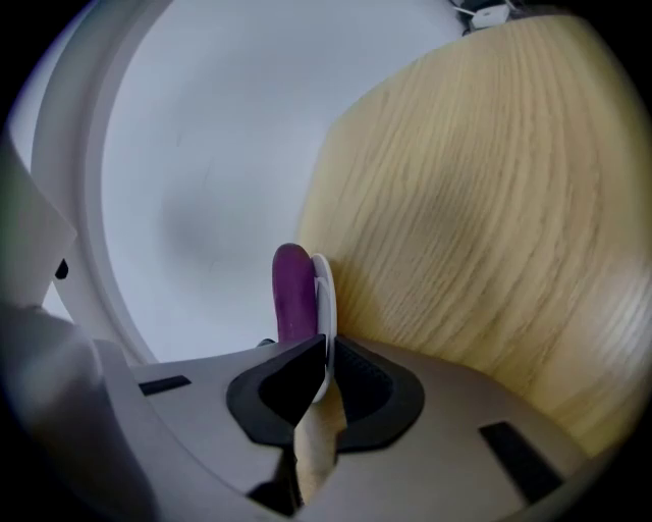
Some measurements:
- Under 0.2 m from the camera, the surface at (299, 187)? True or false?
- False
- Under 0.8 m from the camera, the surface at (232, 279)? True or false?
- True
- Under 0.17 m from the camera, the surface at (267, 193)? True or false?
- False
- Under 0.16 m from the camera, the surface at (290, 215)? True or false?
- False
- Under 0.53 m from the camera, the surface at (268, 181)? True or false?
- True
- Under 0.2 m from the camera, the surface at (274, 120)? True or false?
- False
